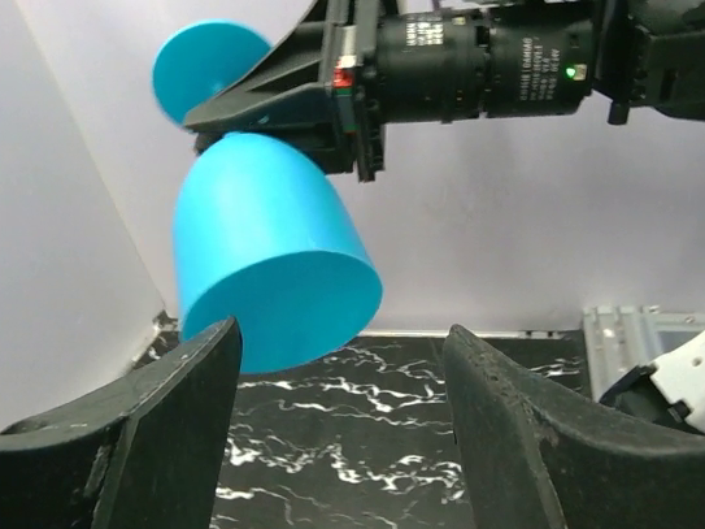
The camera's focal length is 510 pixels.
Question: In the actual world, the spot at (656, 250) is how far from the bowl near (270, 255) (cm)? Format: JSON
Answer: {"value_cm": 63.9}

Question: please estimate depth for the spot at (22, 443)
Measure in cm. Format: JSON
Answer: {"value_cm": 6.1}

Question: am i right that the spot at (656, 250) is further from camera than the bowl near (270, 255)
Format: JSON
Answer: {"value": true}

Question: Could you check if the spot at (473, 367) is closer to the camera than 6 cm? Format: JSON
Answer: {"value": false}

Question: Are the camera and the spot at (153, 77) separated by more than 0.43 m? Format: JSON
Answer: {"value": false}

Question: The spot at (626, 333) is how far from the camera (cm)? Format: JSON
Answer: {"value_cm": 68.2}

